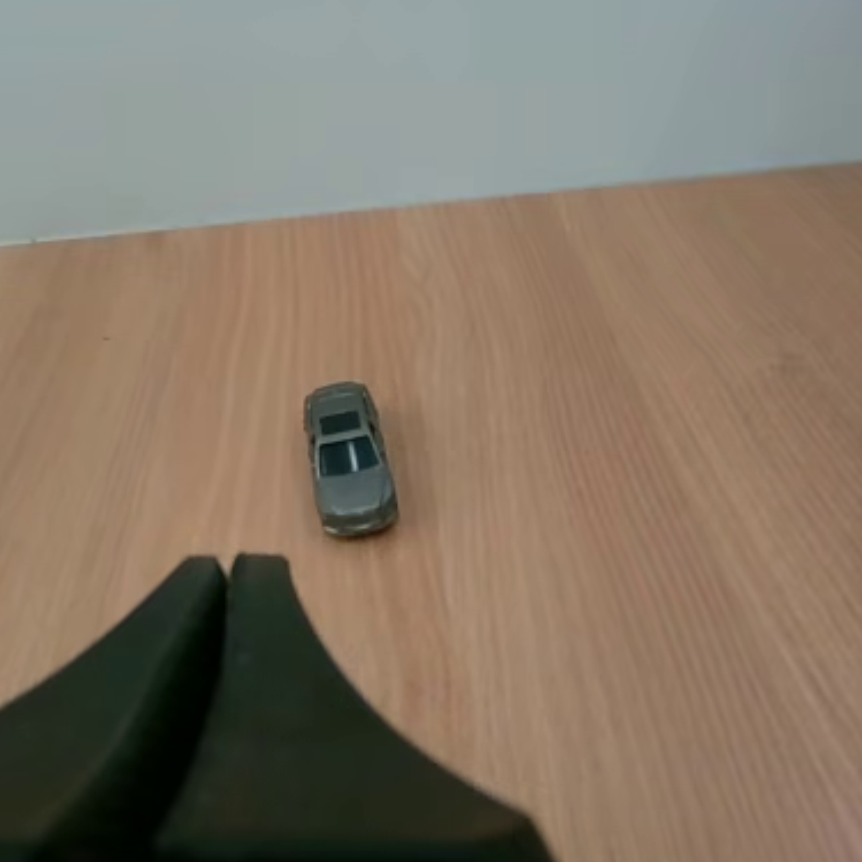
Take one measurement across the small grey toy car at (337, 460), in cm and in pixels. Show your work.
Real span ≈ 2.4 cm
Endpoints: (311, 465), (384, 453)
Apparent span = √((384 - 311)² + (465 - 453)²) = 74 px
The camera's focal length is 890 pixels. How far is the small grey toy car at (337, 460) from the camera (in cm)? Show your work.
Distance = focal length · real span / apparent span = 890 · 2.4 / 74 = 28.9 cm
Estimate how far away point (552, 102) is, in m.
0.447
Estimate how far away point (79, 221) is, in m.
0.484
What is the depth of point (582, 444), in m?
0.314
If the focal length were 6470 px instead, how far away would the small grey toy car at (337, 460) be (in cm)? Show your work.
Distance = focal length · real span / apparent span = 6470 · 2.4 / 74 = 209.8 cm
